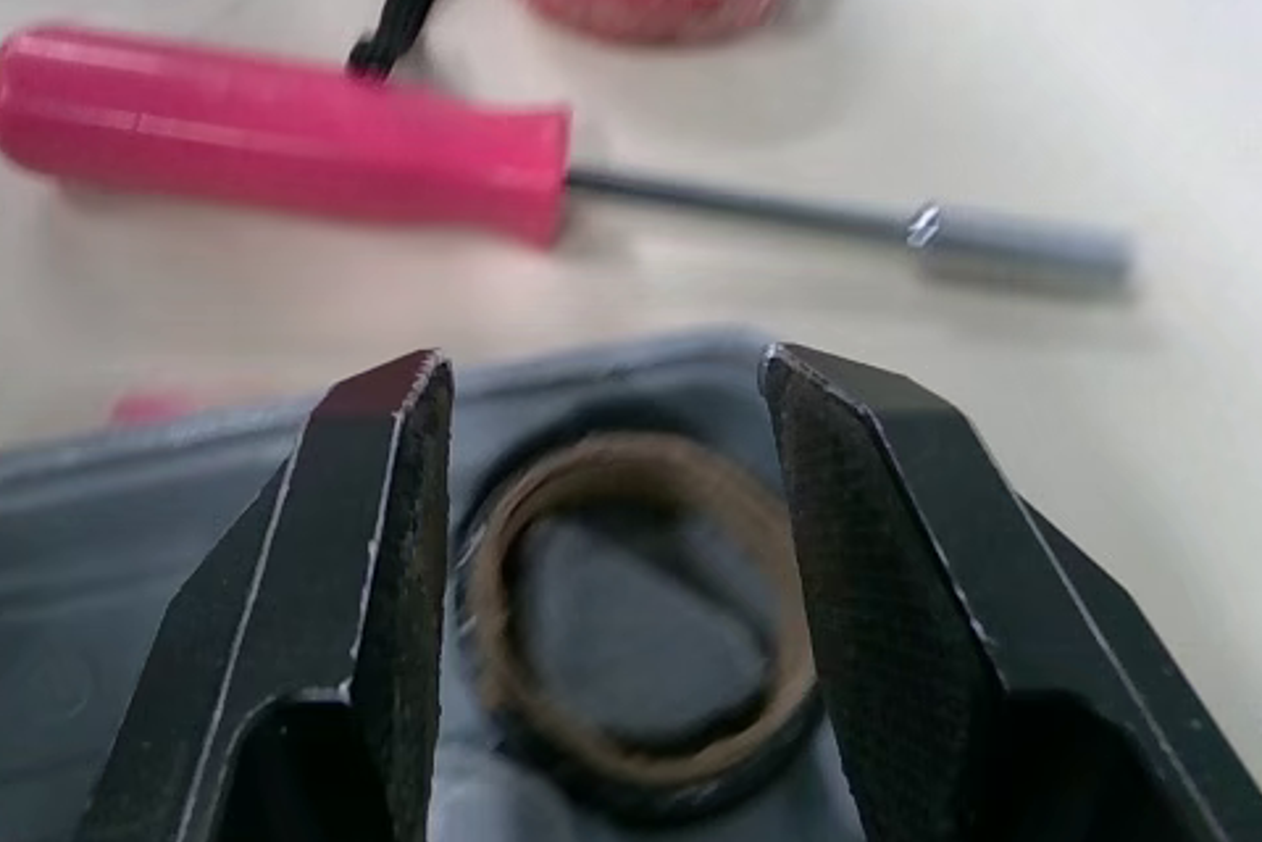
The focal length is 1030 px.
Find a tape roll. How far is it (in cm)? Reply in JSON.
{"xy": [627, 780], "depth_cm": 9.8}
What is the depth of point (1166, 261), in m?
0.145
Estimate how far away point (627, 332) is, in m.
0.138
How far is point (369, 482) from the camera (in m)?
0.072
